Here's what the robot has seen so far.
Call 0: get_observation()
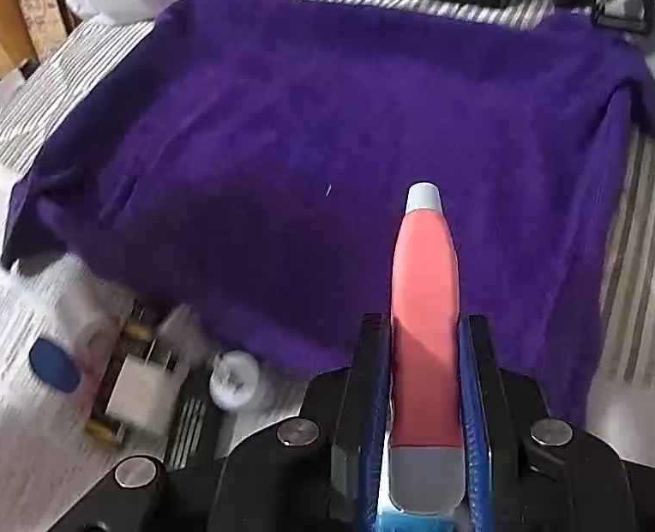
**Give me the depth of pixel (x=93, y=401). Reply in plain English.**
24.7 cm, roughly.

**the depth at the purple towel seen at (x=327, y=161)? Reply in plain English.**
28.5 cm.

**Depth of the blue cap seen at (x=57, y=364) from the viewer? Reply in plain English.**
About 23.1 cm.

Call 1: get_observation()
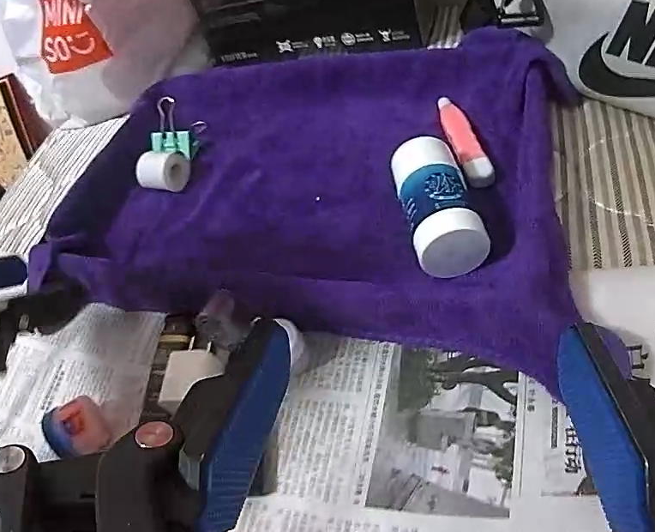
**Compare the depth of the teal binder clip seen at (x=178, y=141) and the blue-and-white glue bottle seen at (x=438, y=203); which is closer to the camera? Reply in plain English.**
Should be the blue-and-white glue bottle.

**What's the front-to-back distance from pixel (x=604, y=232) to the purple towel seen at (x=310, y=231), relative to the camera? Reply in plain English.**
The purple towel seen at (x=310, y=231) is 6.2 cm farther back.

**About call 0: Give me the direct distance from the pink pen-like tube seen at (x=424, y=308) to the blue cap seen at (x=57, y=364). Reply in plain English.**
My estimate is 19.3 cm.

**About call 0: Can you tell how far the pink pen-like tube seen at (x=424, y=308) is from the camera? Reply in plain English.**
Close to 12.3 cm.

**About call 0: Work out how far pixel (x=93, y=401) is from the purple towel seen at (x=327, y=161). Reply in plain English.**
Best guess: 18.0 cm.

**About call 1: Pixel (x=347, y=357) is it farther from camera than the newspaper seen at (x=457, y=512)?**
Yes

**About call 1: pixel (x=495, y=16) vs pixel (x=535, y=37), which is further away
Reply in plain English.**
The more distant is pixel (x=495, y=16).

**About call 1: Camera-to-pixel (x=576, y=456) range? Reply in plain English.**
Around 18.9 cm.

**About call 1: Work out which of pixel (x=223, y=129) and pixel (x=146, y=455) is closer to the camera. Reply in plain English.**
It looks like pixel (x=146, y=455) is nearer.

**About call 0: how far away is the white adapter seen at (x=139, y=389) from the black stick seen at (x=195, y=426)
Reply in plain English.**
The distance is about 3.0 cm.

